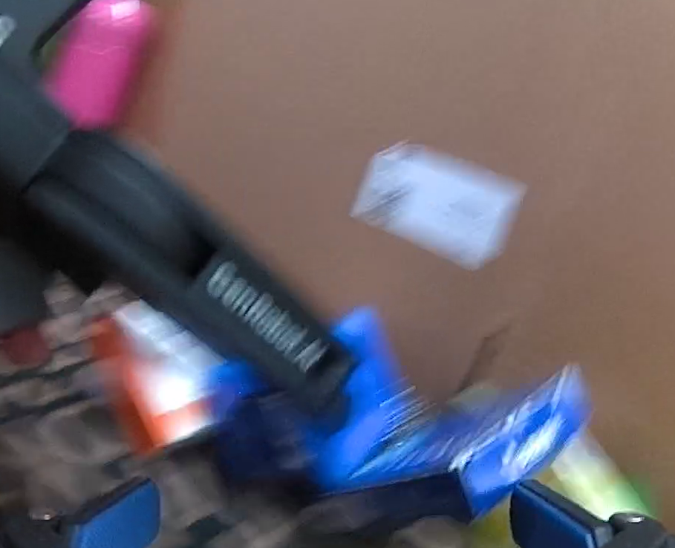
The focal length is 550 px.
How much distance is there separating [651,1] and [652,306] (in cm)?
16.0

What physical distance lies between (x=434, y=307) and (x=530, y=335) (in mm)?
56

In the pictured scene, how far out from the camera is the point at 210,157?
1.287 ft

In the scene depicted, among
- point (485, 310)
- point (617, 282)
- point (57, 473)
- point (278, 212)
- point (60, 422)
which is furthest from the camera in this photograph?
point (278, 212)

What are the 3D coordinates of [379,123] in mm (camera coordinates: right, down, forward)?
(25, -89, 316)

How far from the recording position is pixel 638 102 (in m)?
0.236

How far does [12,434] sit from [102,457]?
0.040 metres

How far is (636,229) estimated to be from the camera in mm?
241

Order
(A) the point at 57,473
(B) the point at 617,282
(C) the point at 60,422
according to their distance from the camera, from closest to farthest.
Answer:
(A) the point at 57,473 < (C) the point at 60,422 < (B) the point at 617,282

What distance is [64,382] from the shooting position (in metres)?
0.237

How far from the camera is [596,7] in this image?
0.242m

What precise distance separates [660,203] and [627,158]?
2.7 centimetres

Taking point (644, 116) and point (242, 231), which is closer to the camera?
point (644, 116)

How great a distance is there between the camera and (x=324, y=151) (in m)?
0.338

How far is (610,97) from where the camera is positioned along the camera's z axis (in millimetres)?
244

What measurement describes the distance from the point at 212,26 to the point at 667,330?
1.218 ft

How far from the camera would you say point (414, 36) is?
11.82 inches

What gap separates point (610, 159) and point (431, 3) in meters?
0.137

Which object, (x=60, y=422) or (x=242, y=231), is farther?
(x=242, y=231)

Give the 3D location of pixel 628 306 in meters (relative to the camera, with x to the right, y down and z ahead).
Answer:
(0.144, 0.012, 0.244)

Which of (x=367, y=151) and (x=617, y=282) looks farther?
(x=367, y=151)

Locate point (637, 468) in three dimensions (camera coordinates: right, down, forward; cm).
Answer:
(15.7, 9.5, 24.1)

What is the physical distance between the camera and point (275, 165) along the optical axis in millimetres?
360
